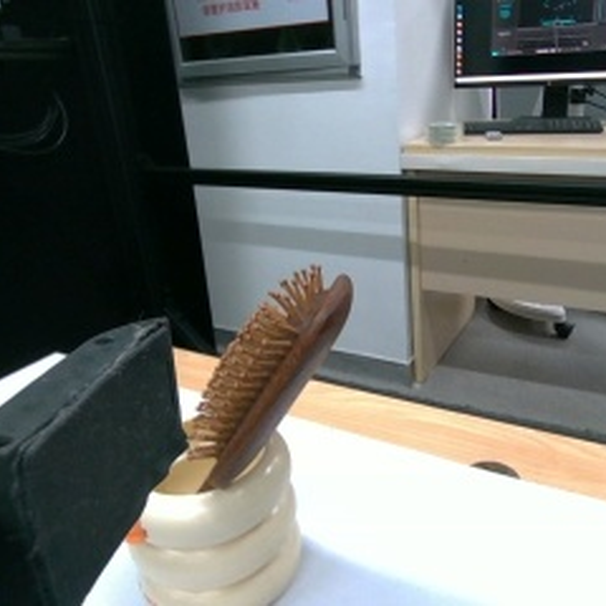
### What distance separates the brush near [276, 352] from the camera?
0.261 metres

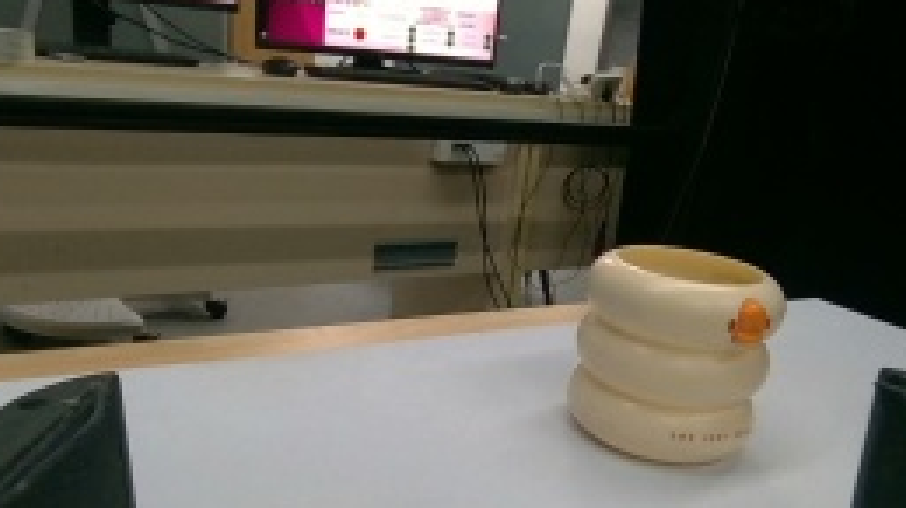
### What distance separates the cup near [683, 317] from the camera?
0.370 metres

